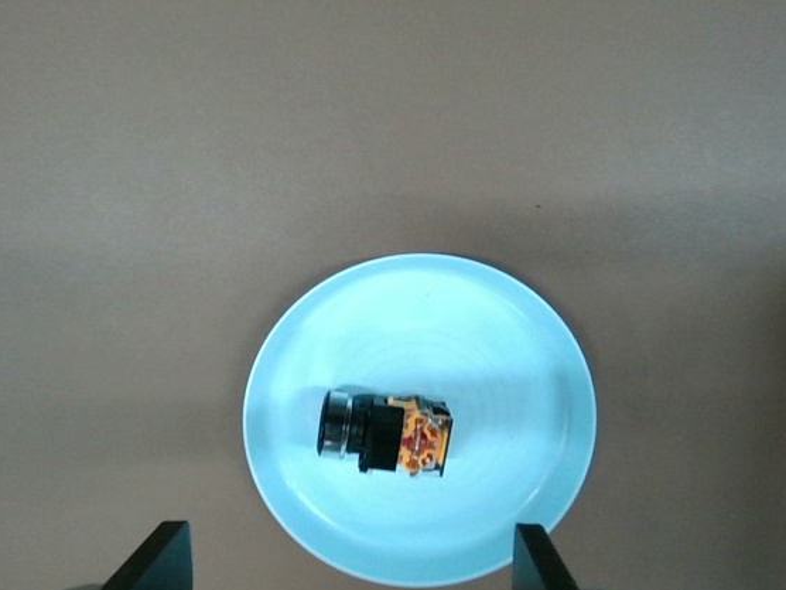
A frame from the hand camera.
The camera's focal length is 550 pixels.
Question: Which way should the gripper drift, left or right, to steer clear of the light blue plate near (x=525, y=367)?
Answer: Left

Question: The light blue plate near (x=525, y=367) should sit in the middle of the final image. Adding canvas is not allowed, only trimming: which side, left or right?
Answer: Left

